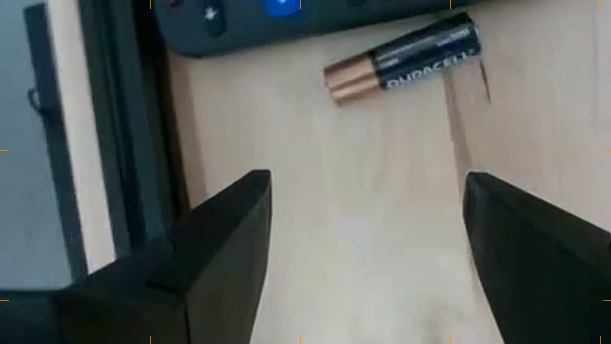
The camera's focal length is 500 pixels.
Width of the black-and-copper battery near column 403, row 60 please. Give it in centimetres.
1.3 cm.
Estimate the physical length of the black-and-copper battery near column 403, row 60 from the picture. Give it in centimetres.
4.8 cm.
